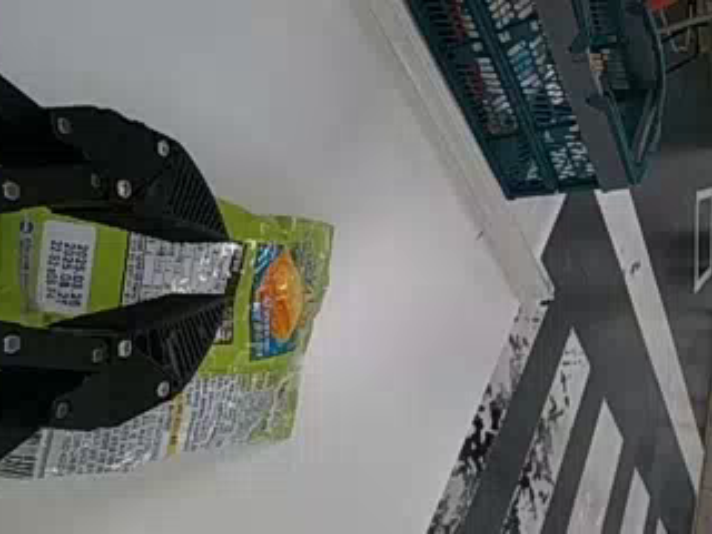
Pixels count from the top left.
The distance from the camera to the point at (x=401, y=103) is 482 mm.
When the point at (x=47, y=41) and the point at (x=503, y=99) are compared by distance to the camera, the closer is the point at (x=47, y=41).
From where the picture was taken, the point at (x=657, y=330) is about 3917 mm away.
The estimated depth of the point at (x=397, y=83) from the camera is 475 mm.
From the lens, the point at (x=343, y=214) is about 429 mm away.
